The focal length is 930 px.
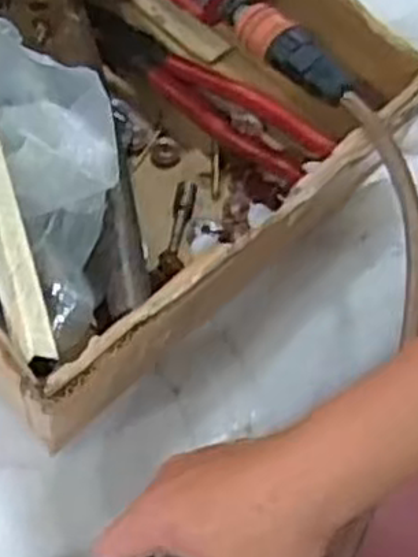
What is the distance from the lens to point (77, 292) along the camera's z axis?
500 millimetres

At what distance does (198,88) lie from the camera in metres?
0.61

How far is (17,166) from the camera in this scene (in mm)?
513

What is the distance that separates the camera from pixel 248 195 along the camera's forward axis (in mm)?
582

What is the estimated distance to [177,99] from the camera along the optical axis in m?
0.60

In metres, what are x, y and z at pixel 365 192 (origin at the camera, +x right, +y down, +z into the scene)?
(0.100, -0.056, 0.606)

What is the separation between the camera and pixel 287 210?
0.47m

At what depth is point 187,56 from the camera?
2.058 ft

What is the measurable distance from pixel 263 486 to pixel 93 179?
0.17 m

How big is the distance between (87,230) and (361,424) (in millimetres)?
178

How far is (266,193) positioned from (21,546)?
25.5 centimetres

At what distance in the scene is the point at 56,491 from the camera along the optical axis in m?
0.52

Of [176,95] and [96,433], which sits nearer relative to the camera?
[96,433]

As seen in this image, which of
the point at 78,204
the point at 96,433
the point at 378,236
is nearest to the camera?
the point at 78,204

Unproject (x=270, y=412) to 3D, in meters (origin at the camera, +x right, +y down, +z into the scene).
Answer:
(0.036, 0.080, 0.569)

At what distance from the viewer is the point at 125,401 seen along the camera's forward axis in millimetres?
540

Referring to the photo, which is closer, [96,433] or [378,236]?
[96,433]

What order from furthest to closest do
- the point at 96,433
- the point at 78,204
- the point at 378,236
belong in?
1. the point at 378,236
2. the point at 96,433
3. the point at 78,204

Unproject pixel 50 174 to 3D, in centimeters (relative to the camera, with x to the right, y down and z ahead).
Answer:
(-8.5, -5.6, 48.8)

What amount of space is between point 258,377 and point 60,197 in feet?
0.56

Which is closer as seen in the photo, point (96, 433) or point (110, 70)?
point (96, 433)

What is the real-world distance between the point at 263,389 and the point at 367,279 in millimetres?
94

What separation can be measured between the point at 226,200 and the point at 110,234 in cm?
10.5
